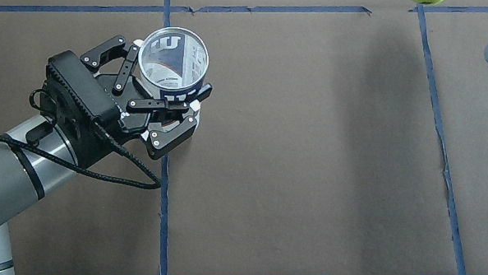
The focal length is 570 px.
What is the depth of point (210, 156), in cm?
81.7
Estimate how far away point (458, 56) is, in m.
0.870
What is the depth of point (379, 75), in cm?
86.2
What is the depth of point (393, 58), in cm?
87.1
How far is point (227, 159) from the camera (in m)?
0.816
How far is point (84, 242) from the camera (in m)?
0.773
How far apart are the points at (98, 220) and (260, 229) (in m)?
0.221
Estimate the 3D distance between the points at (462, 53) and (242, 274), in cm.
47.0
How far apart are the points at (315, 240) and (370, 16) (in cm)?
35.5
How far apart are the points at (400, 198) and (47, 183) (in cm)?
50.1
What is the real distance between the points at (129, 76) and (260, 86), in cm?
28.0
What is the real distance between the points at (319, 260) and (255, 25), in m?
0.354
